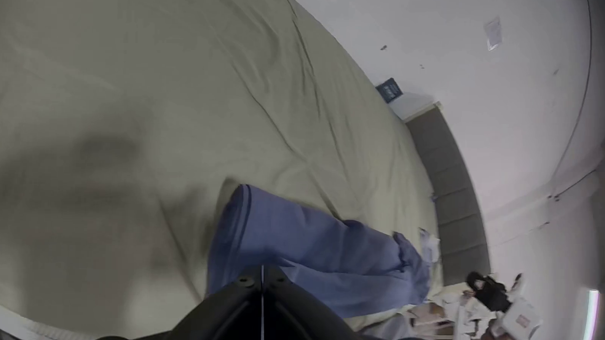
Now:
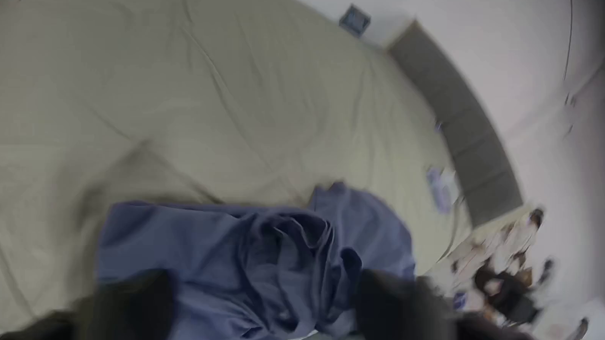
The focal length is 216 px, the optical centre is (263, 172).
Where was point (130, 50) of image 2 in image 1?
[268, 70]
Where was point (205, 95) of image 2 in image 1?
[319, 139]
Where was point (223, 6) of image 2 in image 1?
[311, 51]
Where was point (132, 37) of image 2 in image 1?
[266, 57]
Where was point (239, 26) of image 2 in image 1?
[325, 77]
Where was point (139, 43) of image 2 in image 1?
[272, 67]
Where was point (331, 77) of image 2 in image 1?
[374, 140]
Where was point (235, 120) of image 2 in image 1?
[335, 167]
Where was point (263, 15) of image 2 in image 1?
[333, 68]
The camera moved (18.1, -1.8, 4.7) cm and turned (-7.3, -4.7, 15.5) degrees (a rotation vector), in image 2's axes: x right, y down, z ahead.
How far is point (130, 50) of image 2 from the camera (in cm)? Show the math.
Match in image 1: (268, 70)
Lens distortion: too large to triangulate
Estimated depth ≈ 24.9 cm
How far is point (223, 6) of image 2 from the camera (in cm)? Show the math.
Match in image 1: (311, 51)
Lens distortion: too large to triangulate
Estimated depth ≈ 45.7 cm
